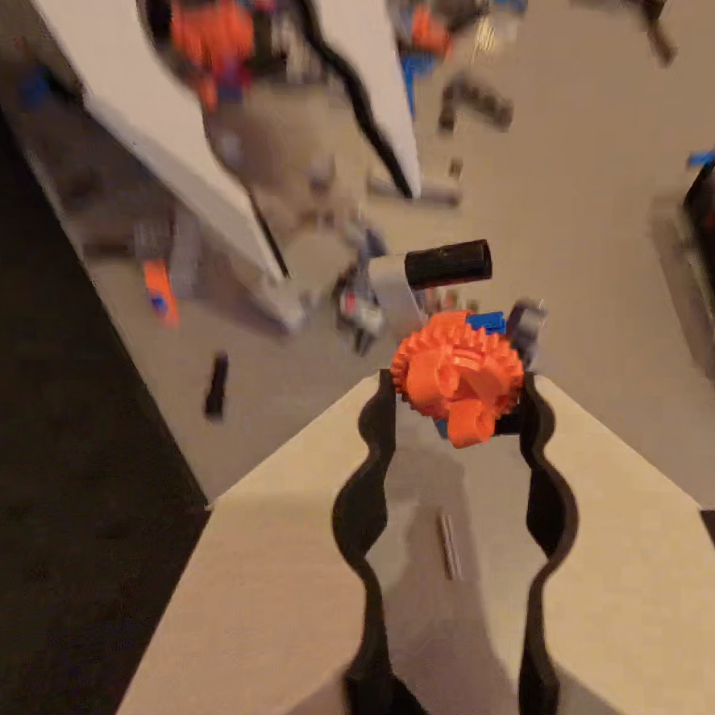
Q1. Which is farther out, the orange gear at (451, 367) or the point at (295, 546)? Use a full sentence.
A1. As for the orange gear at (451, 367) and the point at (295, 546), the farther away is the orange gear at (451, 367).

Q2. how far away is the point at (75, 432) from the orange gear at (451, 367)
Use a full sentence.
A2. A string stretched from the orange gear at (451, 367) to the point at (75, 432) would measure 0.146 m.

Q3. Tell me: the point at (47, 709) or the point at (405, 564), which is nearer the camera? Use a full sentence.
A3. The point at (47, 709) and the point at (405, 564) differ in depth, and the closer of them is the point at (47, 709).

